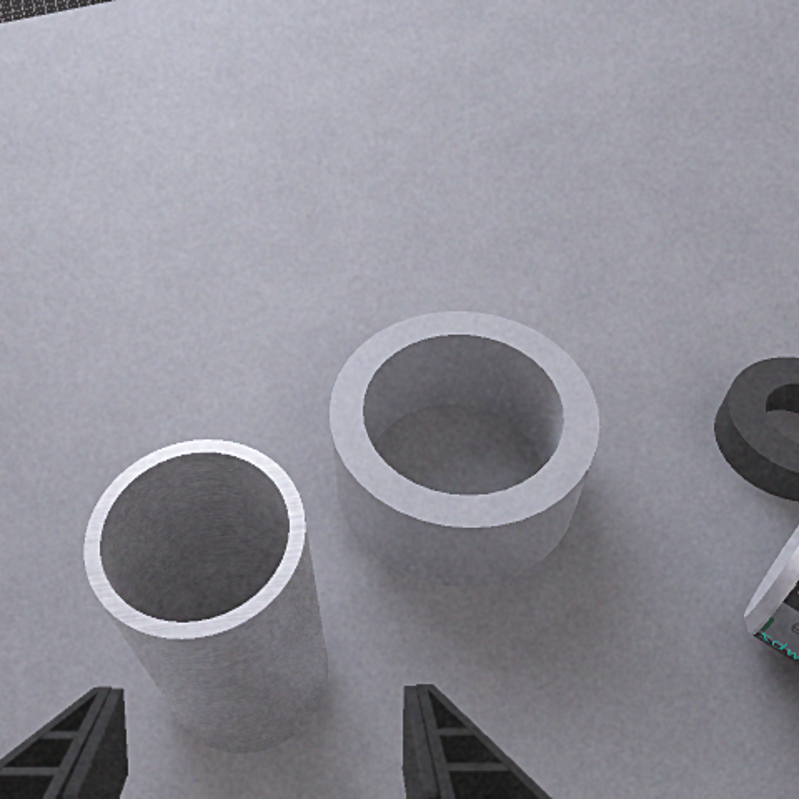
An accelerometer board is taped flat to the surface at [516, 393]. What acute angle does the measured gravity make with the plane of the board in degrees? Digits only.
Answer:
0
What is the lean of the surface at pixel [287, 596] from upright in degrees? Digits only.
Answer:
1
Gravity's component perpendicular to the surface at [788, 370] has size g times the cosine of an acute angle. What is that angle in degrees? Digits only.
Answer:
0
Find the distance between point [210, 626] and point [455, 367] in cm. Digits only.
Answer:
18.5
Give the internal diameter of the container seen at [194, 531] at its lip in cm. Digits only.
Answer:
5.2
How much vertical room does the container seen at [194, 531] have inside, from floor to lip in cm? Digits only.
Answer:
10.3
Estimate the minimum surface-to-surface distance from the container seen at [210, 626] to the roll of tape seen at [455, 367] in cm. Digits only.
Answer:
3.6
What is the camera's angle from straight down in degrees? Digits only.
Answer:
37
